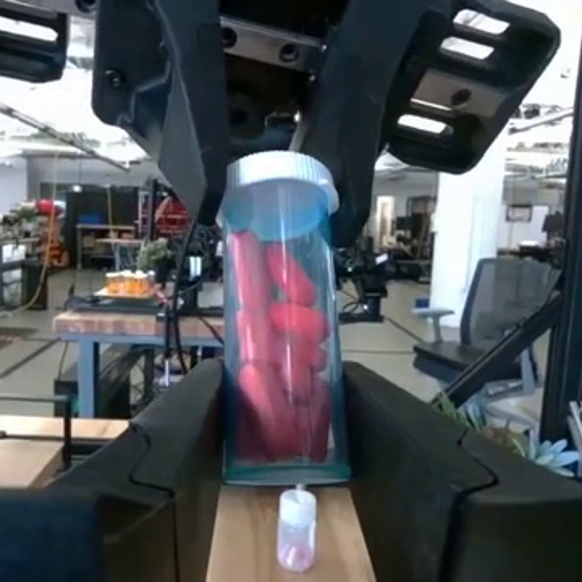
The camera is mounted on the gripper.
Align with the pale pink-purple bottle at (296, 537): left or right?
Right, I think.
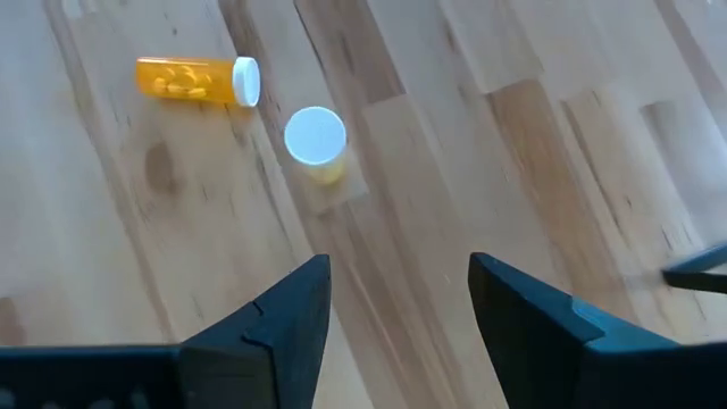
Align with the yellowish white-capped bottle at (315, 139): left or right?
Left, I think.
